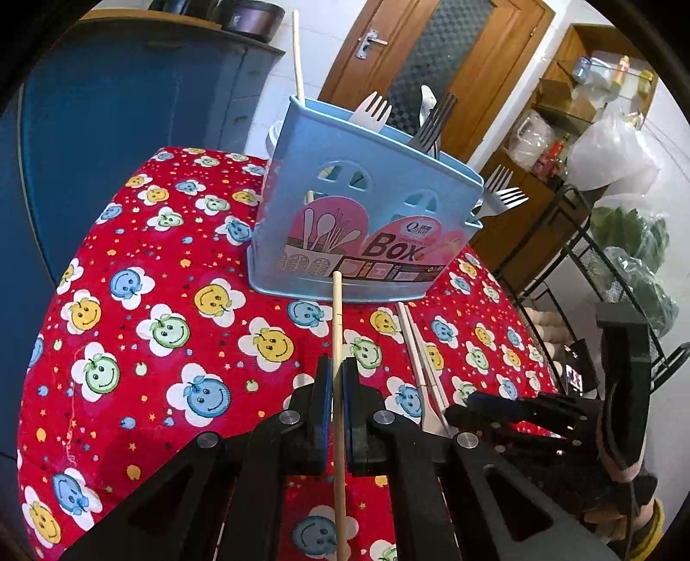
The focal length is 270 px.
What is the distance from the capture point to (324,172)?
0.14 meters

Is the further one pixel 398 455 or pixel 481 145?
pixel 481 145

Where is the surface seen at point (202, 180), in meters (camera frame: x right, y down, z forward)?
(-0.171, -0.143, 0.279)

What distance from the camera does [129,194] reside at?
0.21 m

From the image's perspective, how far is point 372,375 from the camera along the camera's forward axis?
0.20m

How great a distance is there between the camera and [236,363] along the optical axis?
161mm

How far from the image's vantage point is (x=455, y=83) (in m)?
0.94

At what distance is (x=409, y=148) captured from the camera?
0.444ft

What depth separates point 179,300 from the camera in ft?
0.56

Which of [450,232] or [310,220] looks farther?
[450,232]

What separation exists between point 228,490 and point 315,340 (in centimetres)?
14.3

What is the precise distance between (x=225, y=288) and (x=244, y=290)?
0.01 meters

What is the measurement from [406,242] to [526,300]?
62.3 cm

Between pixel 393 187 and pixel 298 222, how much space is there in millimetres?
64

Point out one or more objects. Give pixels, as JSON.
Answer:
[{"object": "stick", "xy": [297, 55]}]

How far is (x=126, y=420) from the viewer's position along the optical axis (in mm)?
103

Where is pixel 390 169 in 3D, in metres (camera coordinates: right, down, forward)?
(0.031, -0.075, 0.145)

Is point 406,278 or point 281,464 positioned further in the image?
point 406,278
